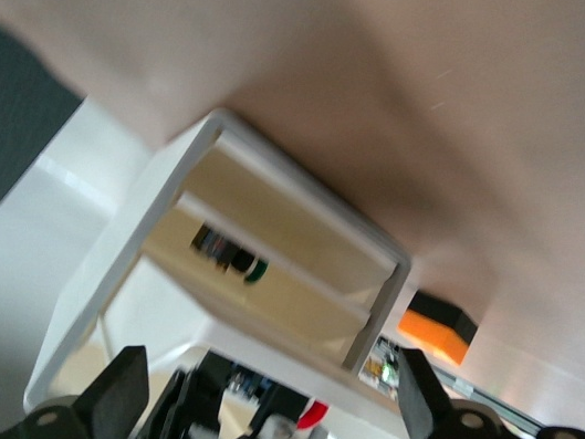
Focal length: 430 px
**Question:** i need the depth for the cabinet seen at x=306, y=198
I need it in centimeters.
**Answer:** 43.6

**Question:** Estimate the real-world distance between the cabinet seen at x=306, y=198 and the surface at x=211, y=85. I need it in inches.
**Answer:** 5.6

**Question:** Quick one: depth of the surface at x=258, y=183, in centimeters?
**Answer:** 45.2

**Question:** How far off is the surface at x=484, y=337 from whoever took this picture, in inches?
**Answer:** 25.6

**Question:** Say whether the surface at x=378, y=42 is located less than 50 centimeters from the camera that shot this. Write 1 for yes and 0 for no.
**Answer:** 1

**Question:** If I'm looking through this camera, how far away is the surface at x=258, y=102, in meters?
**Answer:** 0.349

